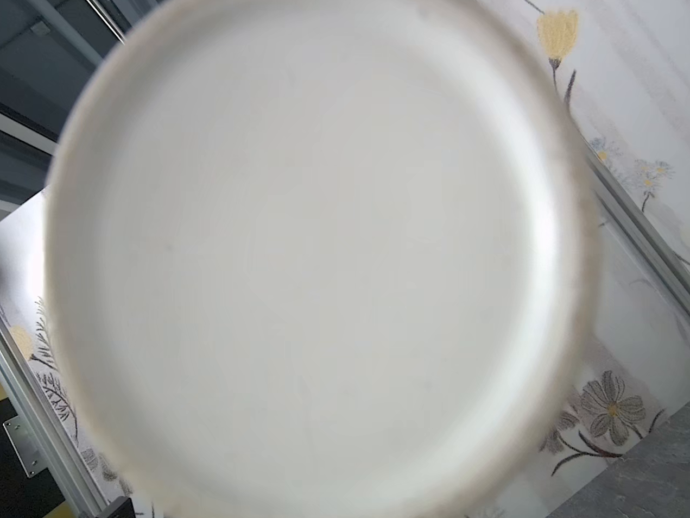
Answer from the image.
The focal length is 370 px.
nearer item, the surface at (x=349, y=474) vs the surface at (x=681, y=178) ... the surface at (x=349, y=474)
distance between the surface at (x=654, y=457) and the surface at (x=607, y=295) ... 23 centimetres
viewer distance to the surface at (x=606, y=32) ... 55 centimetres
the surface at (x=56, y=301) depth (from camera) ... 7 centimetres
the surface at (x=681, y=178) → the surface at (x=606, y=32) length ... 23 centimetres
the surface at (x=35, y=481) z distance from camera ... 69 centimetres
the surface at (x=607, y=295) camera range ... 67 centimetres
